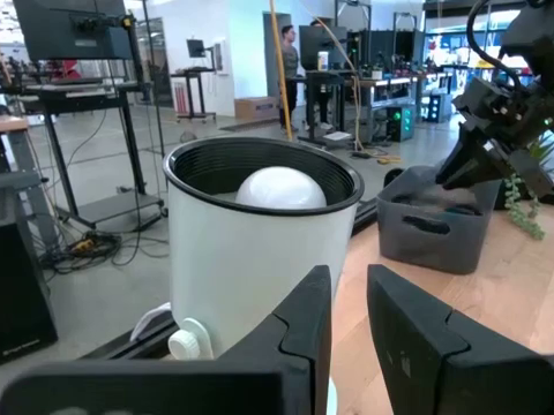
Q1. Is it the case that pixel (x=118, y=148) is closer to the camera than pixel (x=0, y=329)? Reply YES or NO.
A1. NO

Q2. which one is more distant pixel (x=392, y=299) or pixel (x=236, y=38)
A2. pixel (x=236, y=38)

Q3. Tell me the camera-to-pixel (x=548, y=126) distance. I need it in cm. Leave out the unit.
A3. 39

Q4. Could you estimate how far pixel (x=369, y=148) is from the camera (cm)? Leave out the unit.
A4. 460

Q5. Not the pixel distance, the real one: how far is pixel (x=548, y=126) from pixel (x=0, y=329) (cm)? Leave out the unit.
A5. 184

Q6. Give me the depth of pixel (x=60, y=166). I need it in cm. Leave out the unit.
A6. 253

